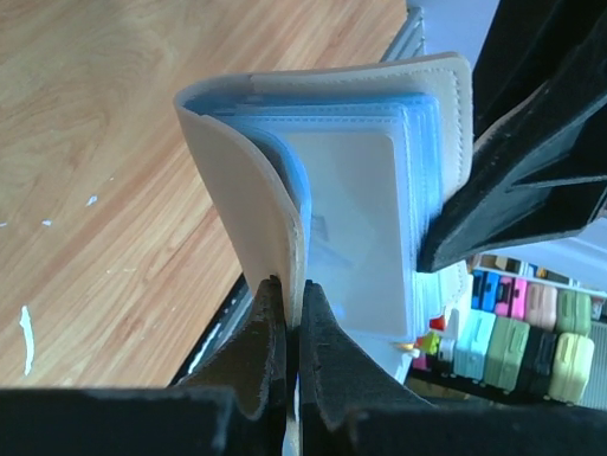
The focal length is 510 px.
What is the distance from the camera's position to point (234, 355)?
3.54 inches

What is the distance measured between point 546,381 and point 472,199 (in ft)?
13.906

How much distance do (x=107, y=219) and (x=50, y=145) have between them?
50 millimetres

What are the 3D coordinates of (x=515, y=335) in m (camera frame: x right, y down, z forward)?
(1.659, 0.846, 4.007)

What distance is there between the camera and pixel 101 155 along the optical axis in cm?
25.2

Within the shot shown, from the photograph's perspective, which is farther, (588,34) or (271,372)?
(588,34)

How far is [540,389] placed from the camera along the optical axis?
384.3 cm

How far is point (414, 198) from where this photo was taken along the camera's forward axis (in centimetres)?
14.3

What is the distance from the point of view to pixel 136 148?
0.272 m

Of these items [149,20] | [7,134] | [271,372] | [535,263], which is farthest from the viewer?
[535,263]

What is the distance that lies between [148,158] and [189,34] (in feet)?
0.250

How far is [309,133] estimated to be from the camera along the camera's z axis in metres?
0.133

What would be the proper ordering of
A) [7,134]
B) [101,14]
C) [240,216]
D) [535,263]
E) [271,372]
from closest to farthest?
[271,372] → [240,216] → [7,134] → [101,14] → [535,263]

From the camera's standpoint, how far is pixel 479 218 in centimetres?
15.7

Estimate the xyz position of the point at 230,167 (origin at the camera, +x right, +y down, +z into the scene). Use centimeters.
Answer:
(-1.9, -1.5, 13.0)

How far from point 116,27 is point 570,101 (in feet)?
0.670

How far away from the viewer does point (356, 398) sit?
72 millimetres

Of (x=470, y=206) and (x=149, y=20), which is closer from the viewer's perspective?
(x=470, y=206)

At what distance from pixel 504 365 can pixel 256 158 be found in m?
4.264

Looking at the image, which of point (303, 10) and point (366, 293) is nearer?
point (366, 293)

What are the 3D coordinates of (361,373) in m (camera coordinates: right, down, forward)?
(0.009, 0.024, 0.083)

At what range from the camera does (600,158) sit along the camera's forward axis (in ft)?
0.581

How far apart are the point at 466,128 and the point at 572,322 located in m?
4.508
